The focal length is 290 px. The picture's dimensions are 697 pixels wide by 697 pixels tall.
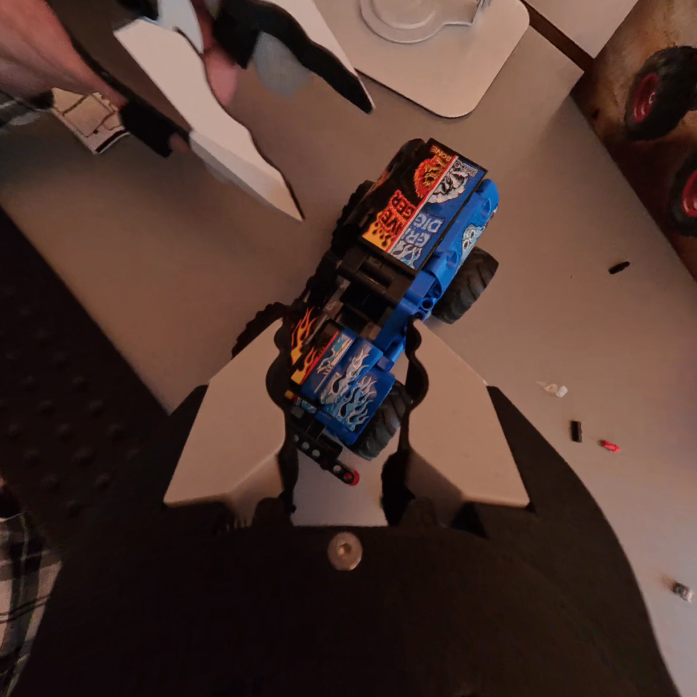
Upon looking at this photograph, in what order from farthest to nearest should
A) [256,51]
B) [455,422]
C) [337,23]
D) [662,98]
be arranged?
[337,23], [662,98], [256,51], [455,422]

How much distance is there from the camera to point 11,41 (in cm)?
14.7

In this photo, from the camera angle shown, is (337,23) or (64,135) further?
(337,23)

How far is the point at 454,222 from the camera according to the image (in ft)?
0.449

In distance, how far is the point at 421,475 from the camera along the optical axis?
2.77 inches

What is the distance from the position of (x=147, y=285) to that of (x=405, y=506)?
26.4 centimetres

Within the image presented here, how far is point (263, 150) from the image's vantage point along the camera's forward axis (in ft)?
0.864

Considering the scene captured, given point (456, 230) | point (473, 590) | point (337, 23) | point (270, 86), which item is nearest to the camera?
point (473, 590)

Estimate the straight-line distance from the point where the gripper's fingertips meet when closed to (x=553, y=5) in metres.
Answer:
0.434

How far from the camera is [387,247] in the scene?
13.2cm

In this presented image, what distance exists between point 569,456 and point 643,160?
0.264 m

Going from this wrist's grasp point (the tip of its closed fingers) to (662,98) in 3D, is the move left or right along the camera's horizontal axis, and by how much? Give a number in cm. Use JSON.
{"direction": "right", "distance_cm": 24.5}

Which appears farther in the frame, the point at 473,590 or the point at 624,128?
the point at 624,128

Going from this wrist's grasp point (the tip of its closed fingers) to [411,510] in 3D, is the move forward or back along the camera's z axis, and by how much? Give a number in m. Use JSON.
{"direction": "back", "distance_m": 0.094}

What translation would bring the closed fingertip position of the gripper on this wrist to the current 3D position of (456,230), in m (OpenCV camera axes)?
(0.049, -0.040, -0.017)

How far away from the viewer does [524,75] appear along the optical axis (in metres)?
0.289

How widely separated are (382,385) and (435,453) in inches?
3.04

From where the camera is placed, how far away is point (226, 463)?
6.8 cm

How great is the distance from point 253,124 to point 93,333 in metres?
0.225

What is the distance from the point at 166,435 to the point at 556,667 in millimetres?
84

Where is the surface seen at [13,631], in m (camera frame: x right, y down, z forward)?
(-0.249, 0.210, 0.217)

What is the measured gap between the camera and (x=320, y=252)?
0.248 metres

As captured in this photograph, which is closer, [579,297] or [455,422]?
[455,422]

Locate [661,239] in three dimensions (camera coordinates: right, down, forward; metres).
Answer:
(0.281, -0.098, 0.262)

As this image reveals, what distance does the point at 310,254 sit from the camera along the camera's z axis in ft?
0.813

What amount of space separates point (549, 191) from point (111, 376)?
1.288 feet

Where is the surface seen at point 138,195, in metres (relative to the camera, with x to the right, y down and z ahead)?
(-0.179, -0.131, 0.250)
